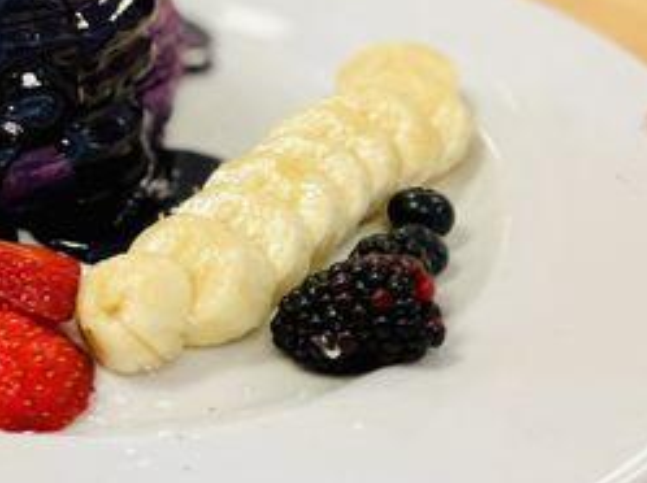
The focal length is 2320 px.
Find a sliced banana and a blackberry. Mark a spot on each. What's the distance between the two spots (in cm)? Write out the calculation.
Sliced banana: pixel (276, 209), depth ≈ 48.4 cm
Blackberry: pixel (359, 315), depth ≈ 44.8 cm
Offset in the image plane ≈ 2.1 cm
Depth offset = 48.4 − 44.8 = 3.6 cm
Distance = √(offset in the image plane² + depth offset²) = √(2.1² + 3.6²) = 4.2 cm
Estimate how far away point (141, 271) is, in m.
0.46
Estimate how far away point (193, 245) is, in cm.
47.4
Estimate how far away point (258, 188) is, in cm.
49.4
